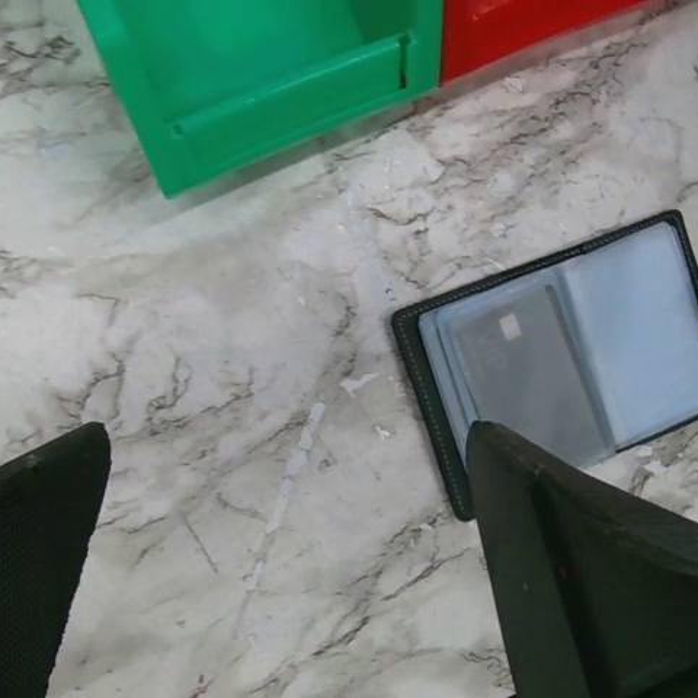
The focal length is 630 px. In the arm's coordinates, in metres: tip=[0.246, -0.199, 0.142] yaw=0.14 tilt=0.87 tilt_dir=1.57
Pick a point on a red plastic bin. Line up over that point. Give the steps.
Red plastic bin: pixel (486, 29)
Spot straight below the gripper: (249, 393)
Error right in the picture ≈ 0.090 m
Error up in the picture ≈ 0.145 m
Picture right, in the arm's axes = (cos(yaw), sin(yaw)) = (cos(0.14), sin(0.14)) = (0.990, 0.140)
Picture up, in the arm's axes = (-sin(yaw), cos(yaw)) = (-0.140, 0.990)
Move = error right * picture right + error up * picture up = 0.090 * (0.990, 0.140) + 0.145 * (-0.140, 0.990) = (0.069, 0.156) m
New position = tip + move = (0.246, -0.199) + (0.069, 0.156) = (0.315, -0.043) m
Distance to move = sqrt(0.069^2 + 0.156^2) = 0.171 m
Lined up to begin with (within 0.02 m)? 0.171 >= 0.02, so no
